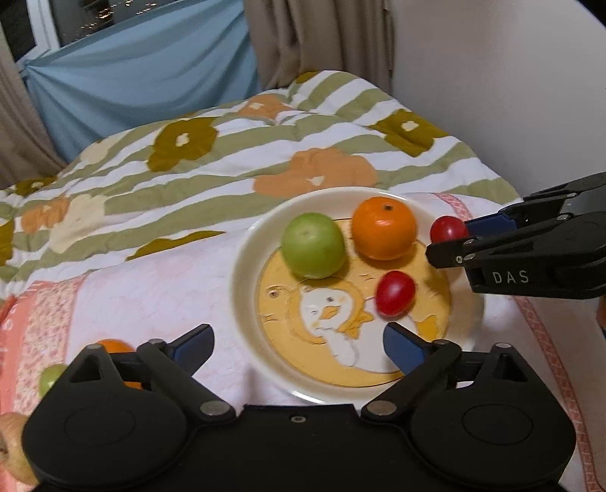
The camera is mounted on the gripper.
between the spot at pixel (170, 367) and the spot at pixel (383, 110) which is further from camera
Answer: the spot at pixel (383, 110)
Tell me the distance from the viewpoint to the spot at pixel (469, 323).
Answer: approximately 0.169 metres
Work out how far the spot at pixel (170, 367) is from the spot at pixel (469, 323).
Answer: approximately 0.184 metres
Compute the depth of the spot at pixel (108, 310) in camera coordinates.
Answer: approximately 0.242 metres
Could you estimate how far the spot at pixel (362, 284) is from the camera?
Answer: approximately 0.229 metres
